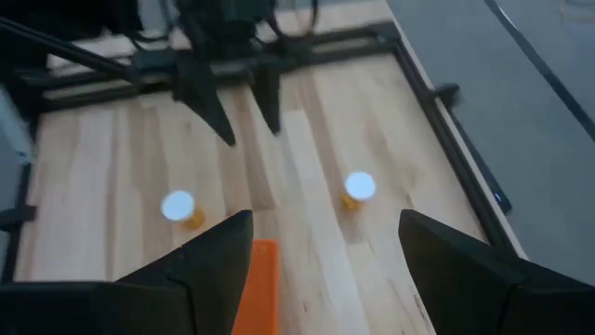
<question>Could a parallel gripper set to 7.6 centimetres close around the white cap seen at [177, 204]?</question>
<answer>yes</answer>
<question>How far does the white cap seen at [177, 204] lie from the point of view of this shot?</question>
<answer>43.0 centimetres</answer>
